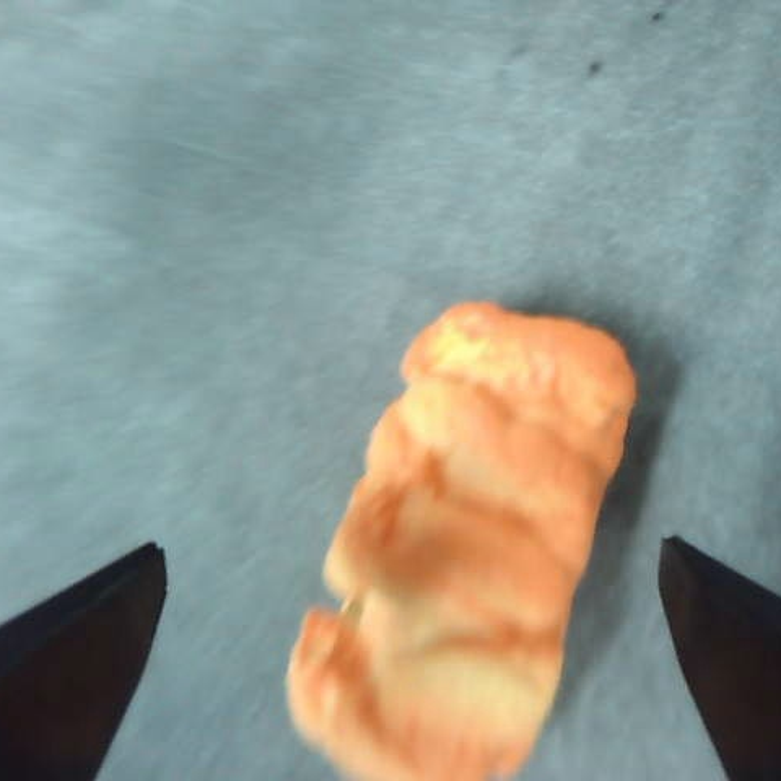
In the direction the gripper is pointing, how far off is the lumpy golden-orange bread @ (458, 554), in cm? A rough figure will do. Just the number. 3
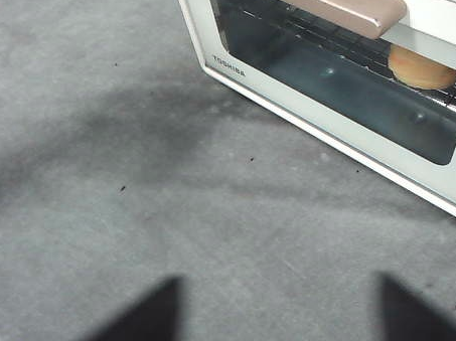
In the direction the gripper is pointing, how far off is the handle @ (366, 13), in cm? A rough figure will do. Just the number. 14
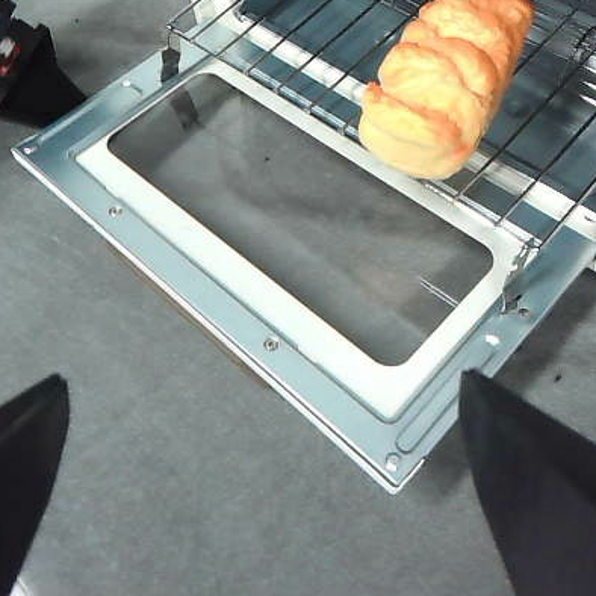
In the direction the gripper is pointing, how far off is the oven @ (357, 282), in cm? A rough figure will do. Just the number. 25
